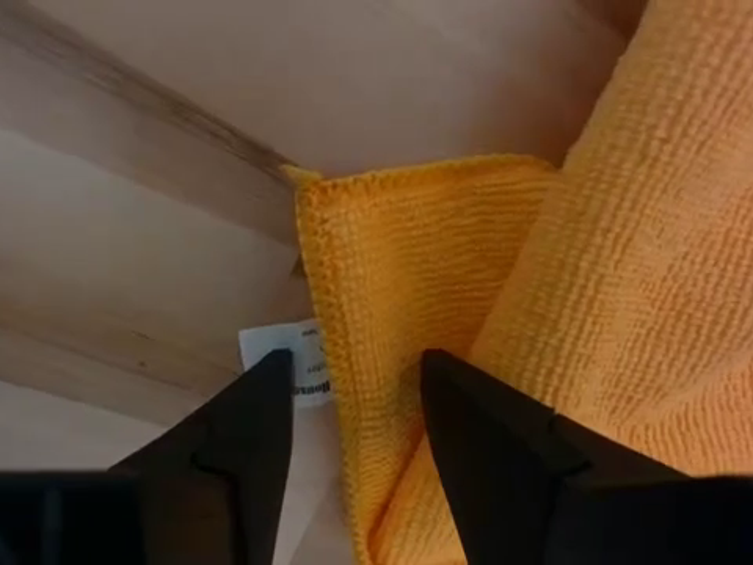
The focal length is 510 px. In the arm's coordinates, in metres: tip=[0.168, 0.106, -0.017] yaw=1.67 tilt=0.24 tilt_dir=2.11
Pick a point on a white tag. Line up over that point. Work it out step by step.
White tag: at (309, 358)
Spot straight below the gripper: (364, 375)
Gap right in the picture: about -0.012 m
Gap up in the picture: about 0.006 m
Picture right, in the arm's axes = (cos(yaw), sin(yaw)) = (cos(1.67), sin(1.67)) = (-0.099, 0.995)
Picture up, in the arm's axes = (-sin(yaw), cos(yaw)) = (-0.995, -0.099)
Move = gap right * picture right + gap up * picture up = -0.012 * (-0.099, 0.995) + 0.006 * (-0.995, -0.099) = (-0.005, -0.013) m
Target = tip + move = (0.168, 0.106) + (-0.005, -0.013) = (0.163, 0.093) m
Length of the move = sqrt((-0.005)^2 + (-0.013)^2) = 0.014 m
Lined up already (within 0.02 m)? 0.014 < 0.02, so yes
